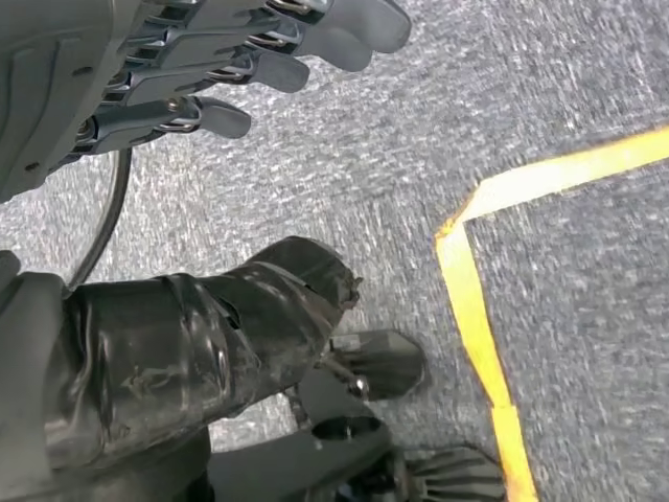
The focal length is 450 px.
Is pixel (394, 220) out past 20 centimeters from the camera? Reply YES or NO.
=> YES
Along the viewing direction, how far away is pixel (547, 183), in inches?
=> around 13.9 inches
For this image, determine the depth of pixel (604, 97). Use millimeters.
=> around 338 millimeters
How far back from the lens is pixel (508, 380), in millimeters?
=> around 365 millimeters
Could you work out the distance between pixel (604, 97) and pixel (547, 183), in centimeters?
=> around 7.1 centimeters
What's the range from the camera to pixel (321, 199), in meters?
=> around 0.411 meters
